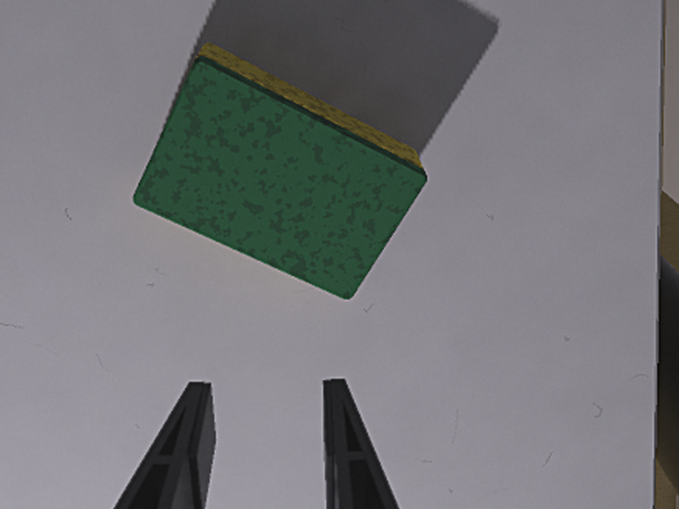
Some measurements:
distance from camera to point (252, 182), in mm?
Maybe 271 mm.
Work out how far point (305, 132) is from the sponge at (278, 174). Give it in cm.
Approximately 1.9 cm.
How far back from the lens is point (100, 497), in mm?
The camera is 377 mm from point (100, 497).
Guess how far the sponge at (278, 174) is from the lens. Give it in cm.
It's roughly 27.1 cm from the lens.
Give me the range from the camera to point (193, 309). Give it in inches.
About 12.9 in.
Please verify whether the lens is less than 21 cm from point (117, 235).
no
